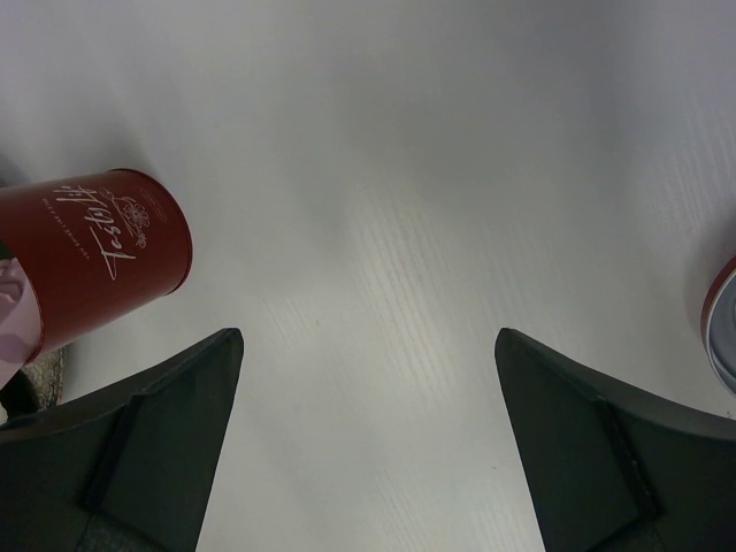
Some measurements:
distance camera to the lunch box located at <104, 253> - 8.9in
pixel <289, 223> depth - 9.9in
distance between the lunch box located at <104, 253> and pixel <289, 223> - 3.7in
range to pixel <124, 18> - 9.5in
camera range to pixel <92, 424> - 2.9in
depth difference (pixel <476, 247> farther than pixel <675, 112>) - 1.8in
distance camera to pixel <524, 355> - 4.8in
